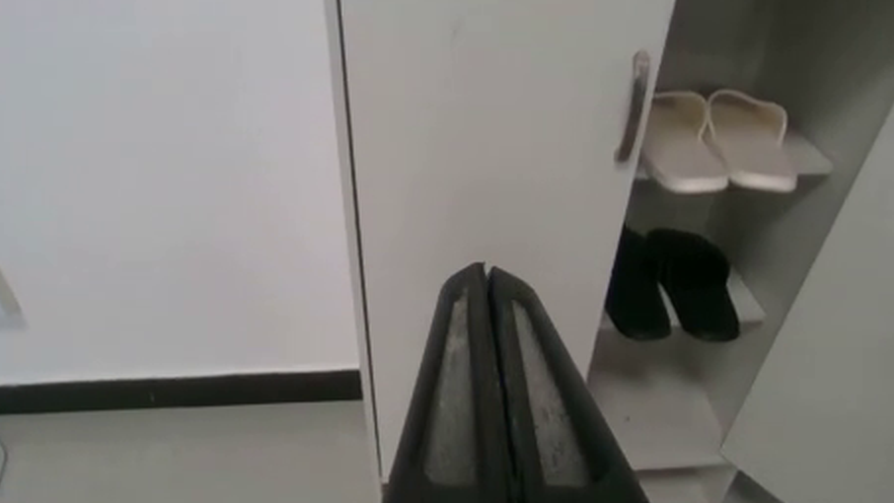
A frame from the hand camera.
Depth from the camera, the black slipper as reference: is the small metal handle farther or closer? closer
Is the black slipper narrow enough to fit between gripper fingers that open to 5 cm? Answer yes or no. no
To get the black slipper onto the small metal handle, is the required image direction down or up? up
